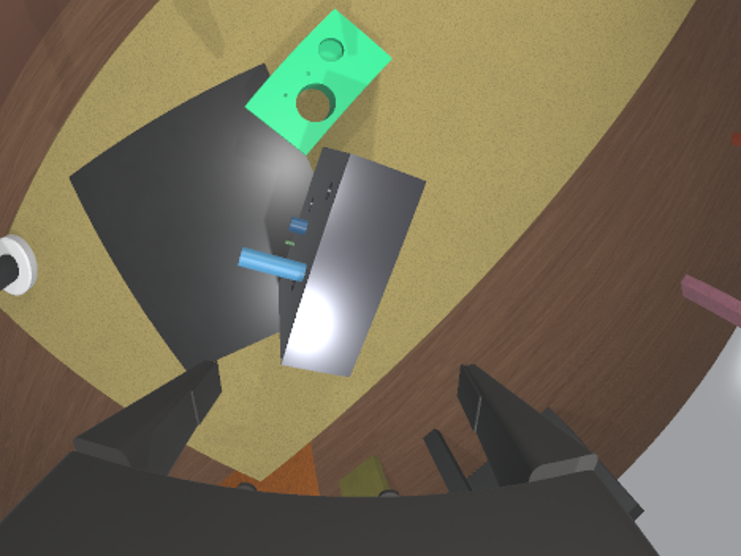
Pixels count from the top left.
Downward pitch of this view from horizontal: 64 deg
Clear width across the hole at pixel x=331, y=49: 2.9 cm
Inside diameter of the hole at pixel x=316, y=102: 4.4 cm
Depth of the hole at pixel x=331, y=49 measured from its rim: 1.1 cm
